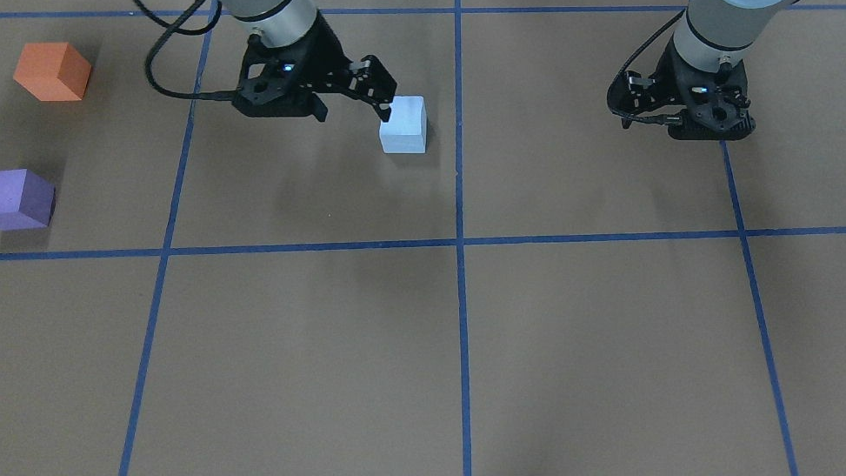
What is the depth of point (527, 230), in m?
0.847
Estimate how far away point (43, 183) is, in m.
0.828
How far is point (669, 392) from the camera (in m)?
0.769
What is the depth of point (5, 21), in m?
0.942
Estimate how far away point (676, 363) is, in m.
0.780
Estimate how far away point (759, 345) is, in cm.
79.5
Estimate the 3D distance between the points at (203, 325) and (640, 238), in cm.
59.5
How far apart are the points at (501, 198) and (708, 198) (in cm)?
30.5
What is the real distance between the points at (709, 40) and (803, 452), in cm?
53.3
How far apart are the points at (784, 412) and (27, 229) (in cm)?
102.1
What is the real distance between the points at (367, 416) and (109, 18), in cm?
74.8
